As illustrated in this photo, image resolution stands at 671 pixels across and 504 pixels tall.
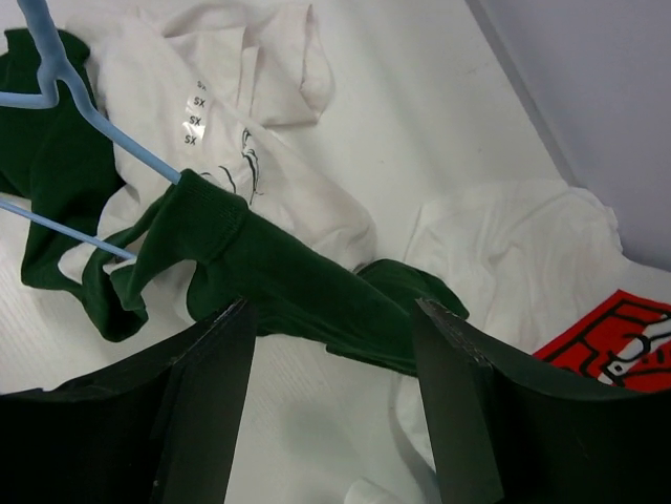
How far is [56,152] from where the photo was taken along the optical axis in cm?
34.2

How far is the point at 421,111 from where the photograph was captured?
0.489 metres

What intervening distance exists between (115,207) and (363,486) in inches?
11.44

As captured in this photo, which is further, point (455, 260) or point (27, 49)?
point (455, 260)

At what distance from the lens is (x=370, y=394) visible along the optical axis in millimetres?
433

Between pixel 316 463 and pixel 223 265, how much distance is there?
0.312 m

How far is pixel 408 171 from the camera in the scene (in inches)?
18.72

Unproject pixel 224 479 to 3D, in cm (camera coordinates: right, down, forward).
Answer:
(-2.9, 6.3, 11.3)

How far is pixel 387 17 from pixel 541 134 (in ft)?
0.813

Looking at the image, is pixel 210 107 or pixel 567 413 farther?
pixel 210 107

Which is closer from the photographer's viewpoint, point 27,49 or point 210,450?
point 210,450

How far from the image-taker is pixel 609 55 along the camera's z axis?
447 mm

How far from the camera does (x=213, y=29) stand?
0.413 m

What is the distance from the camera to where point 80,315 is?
372 millimetres

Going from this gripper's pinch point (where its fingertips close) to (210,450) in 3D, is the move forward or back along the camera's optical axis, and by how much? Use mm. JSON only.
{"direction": "back", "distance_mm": 49}

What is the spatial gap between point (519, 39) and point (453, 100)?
0.428 feet

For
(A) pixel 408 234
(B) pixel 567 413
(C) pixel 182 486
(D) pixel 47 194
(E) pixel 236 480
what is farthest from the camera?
(A) pixel 408 234

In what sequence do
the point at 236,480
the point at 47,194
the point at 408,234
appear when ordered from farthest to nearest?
1. the point at 408,234
2. the point at 236,480
3. the point at 47,194

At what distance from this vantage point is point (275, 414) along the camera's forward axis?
40.6 cm

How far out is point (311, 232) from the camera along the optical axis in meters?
0.437

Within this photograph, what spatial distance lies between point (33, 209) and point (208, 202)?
26.1 centimetres

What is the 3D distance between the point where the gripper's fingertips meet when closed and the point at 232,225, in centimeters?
5.4

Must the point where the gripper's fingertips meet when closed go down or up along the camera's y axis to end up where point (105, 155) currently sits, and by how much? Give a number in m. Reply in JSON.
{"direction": "up", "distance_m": 0.101}

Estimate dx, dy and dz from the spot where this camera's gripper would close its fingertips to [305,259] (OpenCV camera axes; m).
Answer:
(-0.011, -0.017, 0.028)

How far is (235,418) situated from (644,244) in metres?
0.586

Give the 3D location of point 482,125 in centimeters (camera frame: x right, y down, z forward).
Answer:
(18.7, -15.5, 51.0)

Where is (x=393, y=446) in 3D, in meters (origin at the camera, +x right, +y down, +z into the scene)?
(0.065, 0.207, 0.433)
